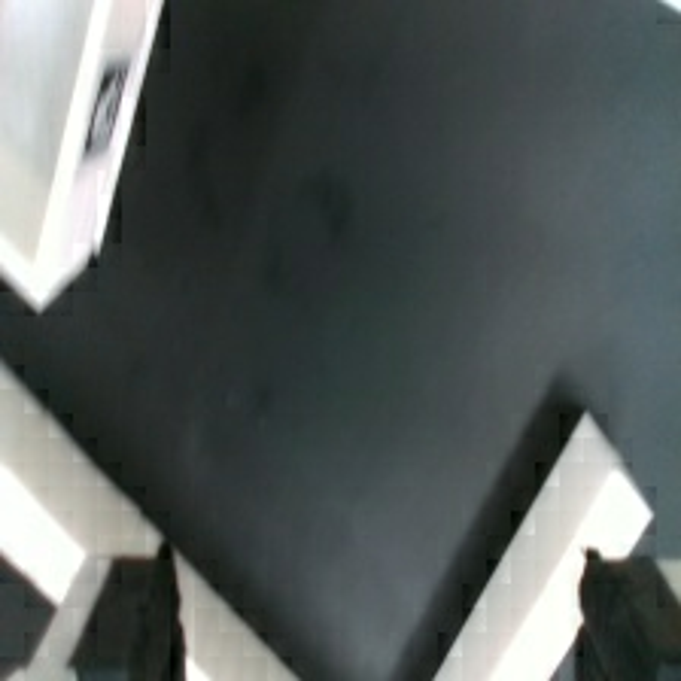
Point 335,478 from point 633,38, distance? Use mm. Just the number.

164

Along the viewing direction, how far away is point 509,554? Use mm. Just the number.

233

How long would a straight line from point 509,554 to point 95,421 be? Use mm. Just the number.

201

